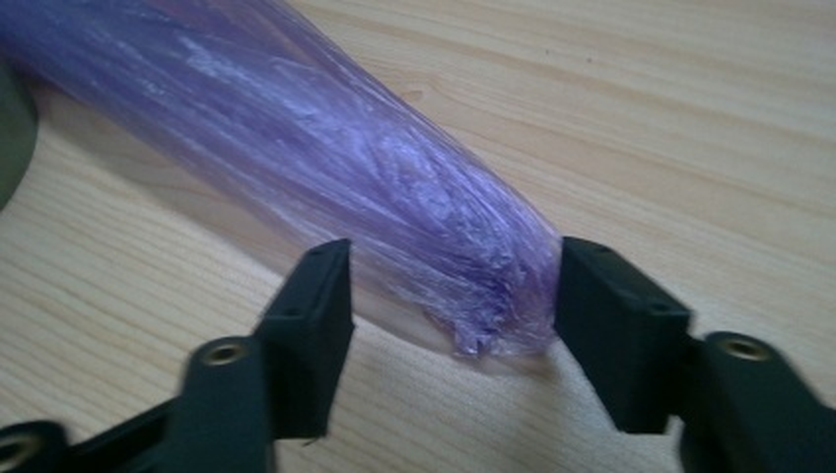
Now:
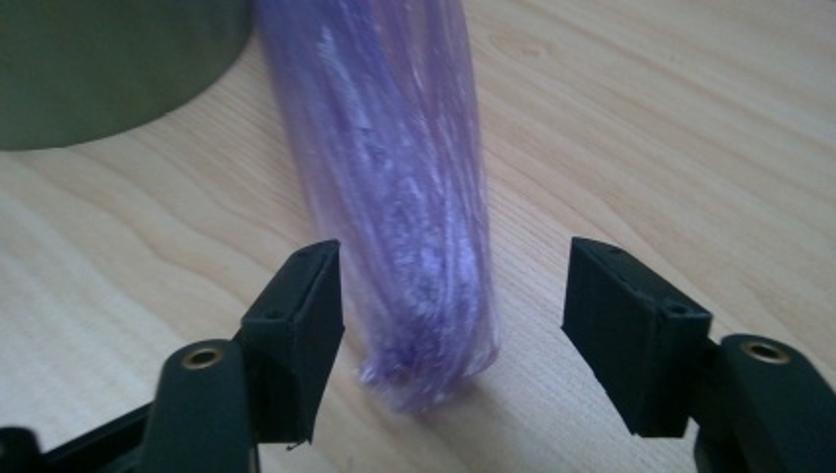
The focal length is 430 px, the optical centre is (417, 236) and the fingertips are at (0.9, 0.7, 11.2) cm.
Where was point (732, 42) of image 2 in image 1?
[656, 23]
